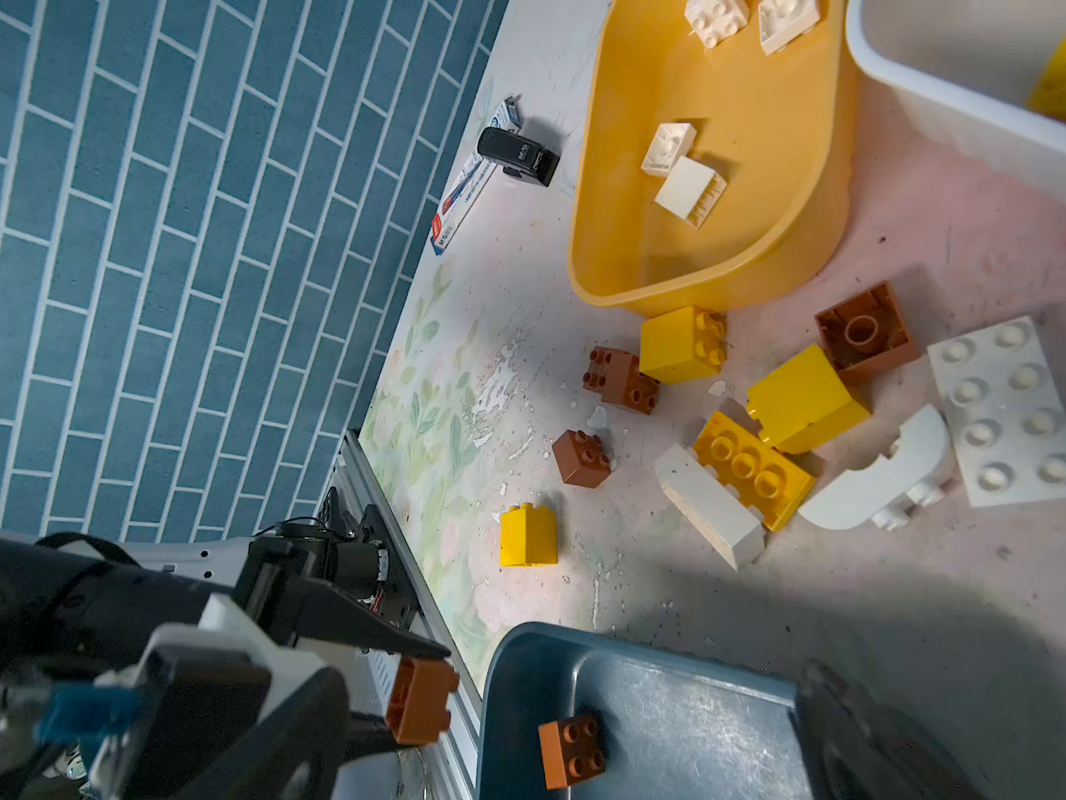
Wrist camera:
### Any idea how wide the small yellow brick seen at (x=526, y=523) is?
~43 millimetres

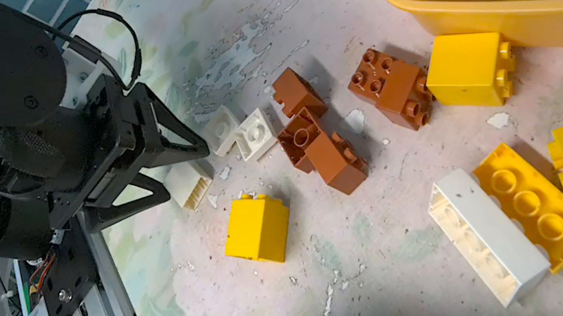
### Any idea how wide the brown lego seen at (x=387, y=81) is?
~34 millimetres

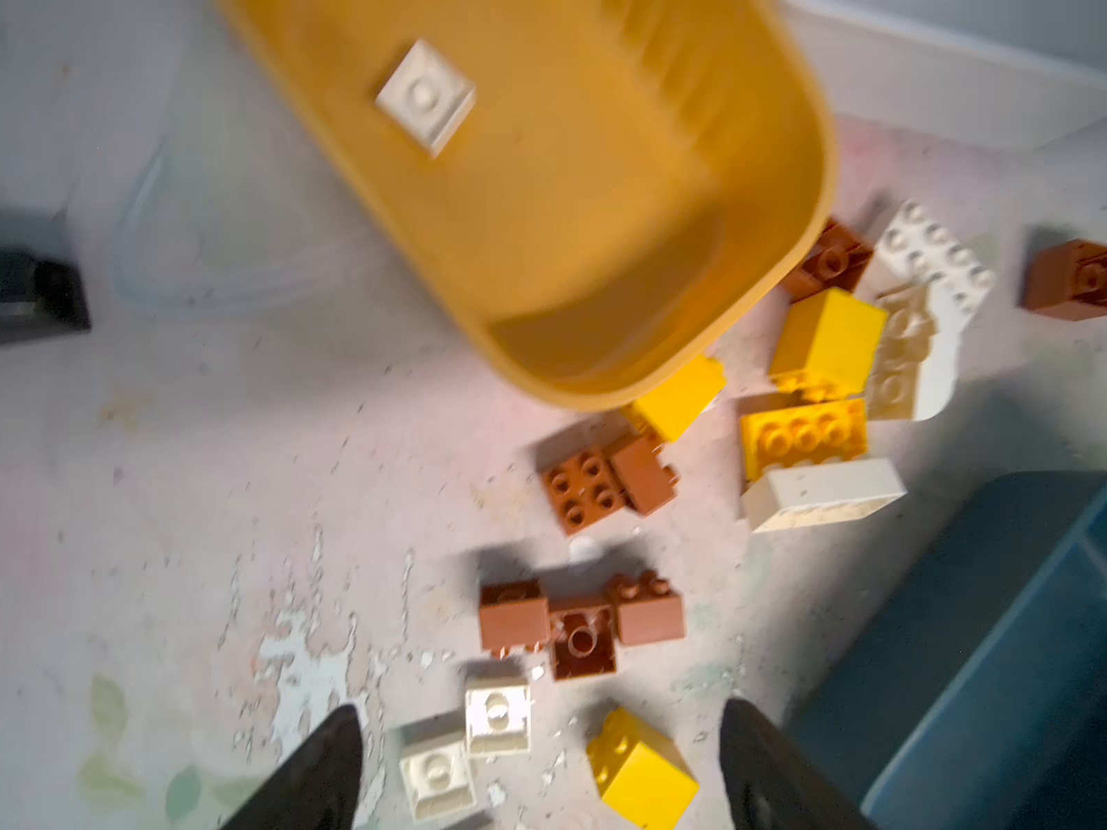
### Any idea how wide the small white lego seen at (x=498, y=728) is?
~33 millimetres

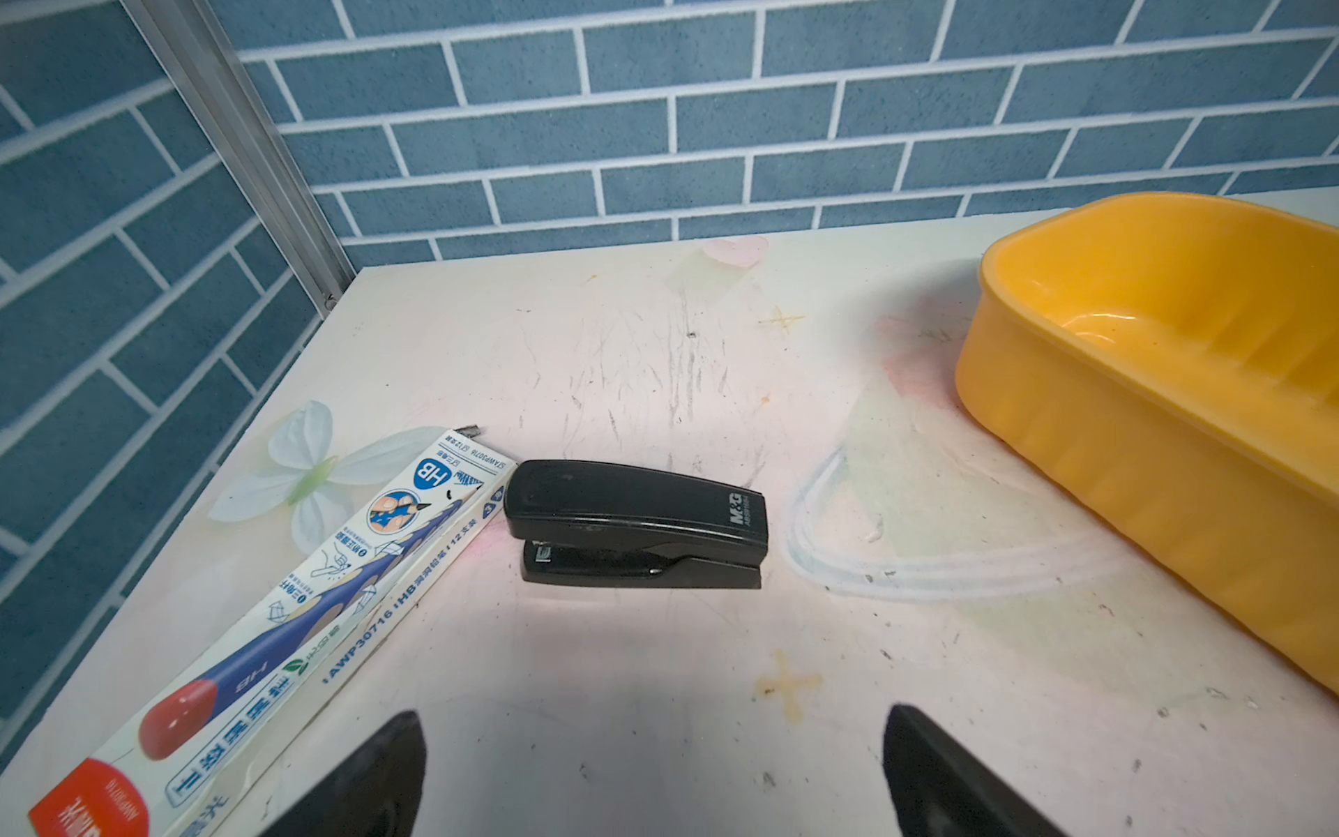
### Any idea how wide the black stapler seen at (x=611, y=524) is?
~46 millimetres

